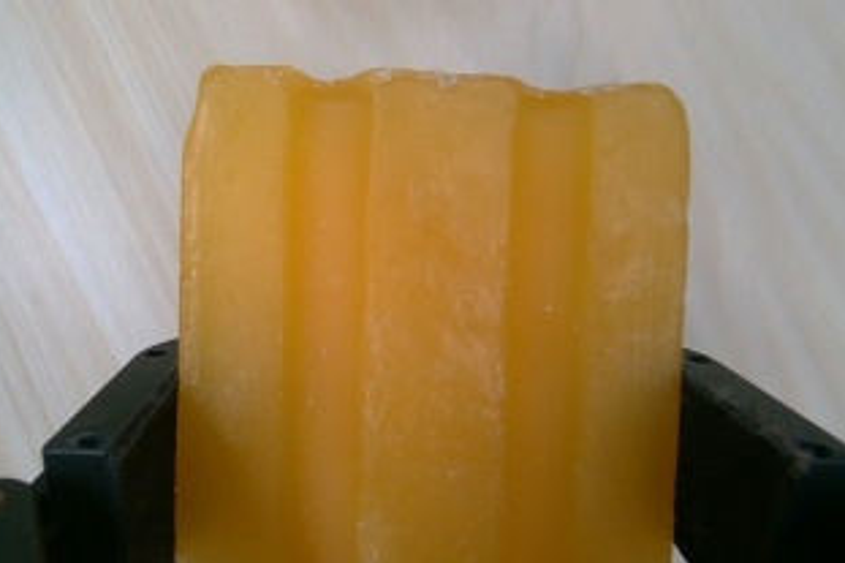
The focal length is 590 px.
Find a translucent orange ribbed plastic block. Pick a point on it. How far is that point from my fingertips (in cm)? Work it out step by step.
Where the fingertips would meet: pixel (404, 360), depth ≈ 11.2 cm
Translucent orange ribbed plastic block: pixel (436, 216), depth ≈ 7.4 cm
Forward = object depth − fingertip depth = 7.4 − 11.2 = -3.8 cm
Right of the fingertips ≈ 0.1 cm
Down from the fingertips ≈ -2.0 cm
Straight-line distance = √(forward² + right² + down²) = √((-3.8)² + 0.1² + (-2.0)²) = 4.3 cm
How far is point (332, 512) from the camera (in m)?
0.07
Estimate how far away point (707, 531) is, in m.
0.08
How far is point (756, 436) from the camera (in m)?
0.07
